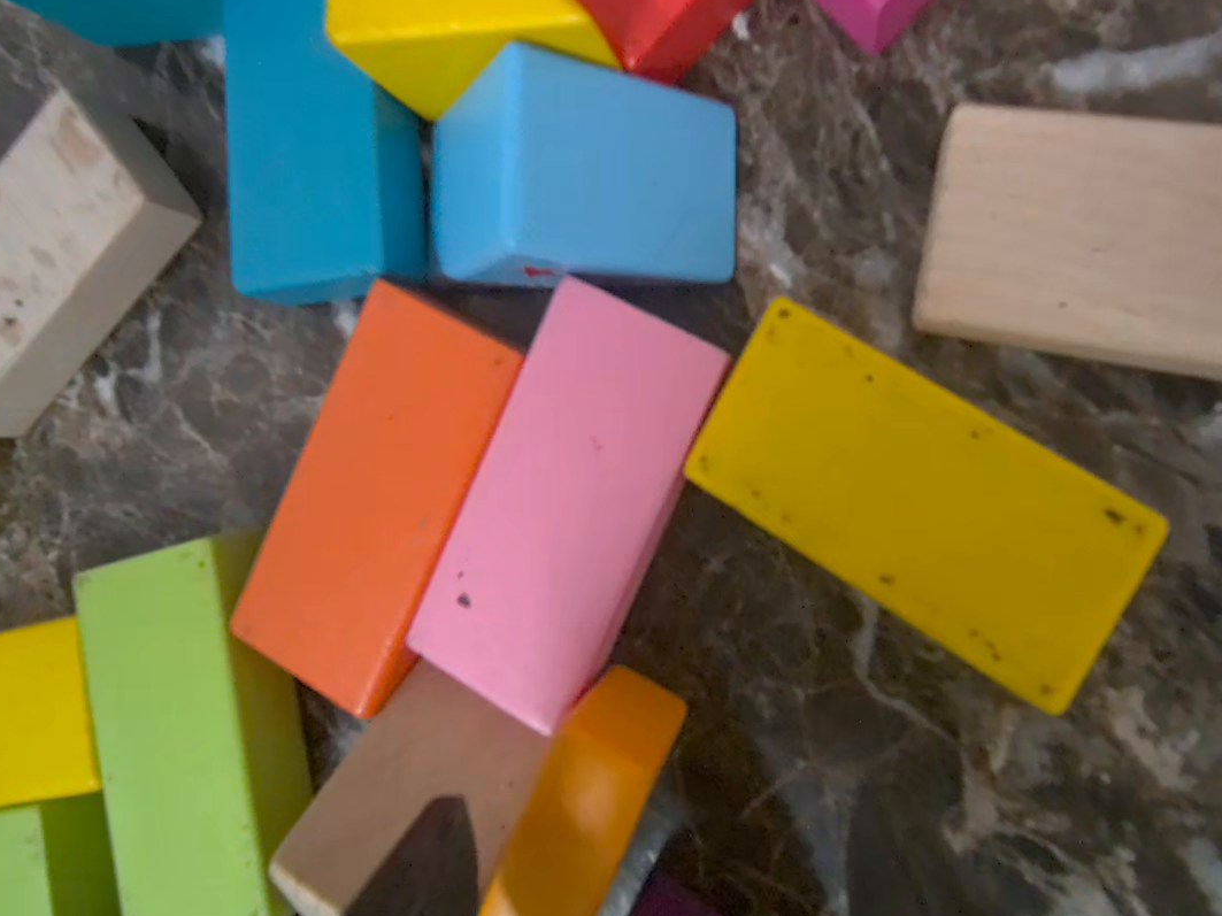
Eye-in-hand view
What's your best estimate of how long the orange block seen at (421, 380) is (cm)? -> 6.0 cm.
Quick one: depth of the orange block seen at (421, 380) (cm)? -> 12.4 cm.
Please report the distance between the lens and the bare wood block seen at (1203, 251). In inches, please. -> 4.0 in.
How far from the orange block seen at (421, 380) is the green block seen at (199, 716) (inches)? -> 2.6 in.
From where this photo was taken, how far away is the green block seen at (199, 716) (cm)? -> 12.9 cm.
